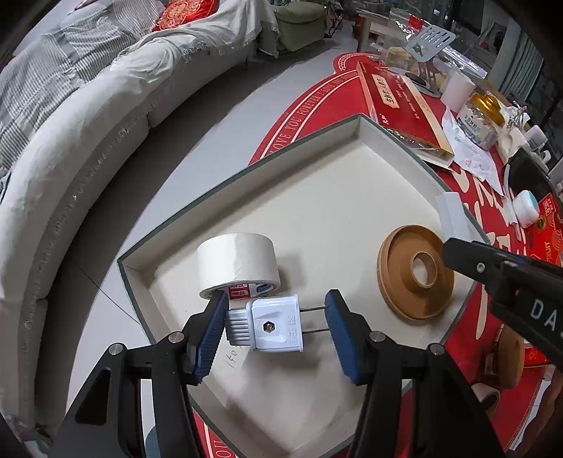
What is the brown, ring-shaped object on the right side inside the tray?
It looks like a roll of brown tape.

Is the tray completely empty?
No, there are objects inside the tray.

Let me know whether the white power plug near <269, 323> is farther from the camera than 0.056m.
Yes

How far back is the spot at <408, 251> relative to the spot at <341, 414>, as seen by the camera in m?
Roughly 0.042m

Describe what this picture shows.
A black gripper holds a small white plug over a pale tray containing a white roll and a brown tape roll, on a table with a red patterned cloth beside a bed.

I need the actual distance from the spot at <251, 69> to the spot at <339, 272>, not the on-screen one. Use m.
Roughly 1.515m

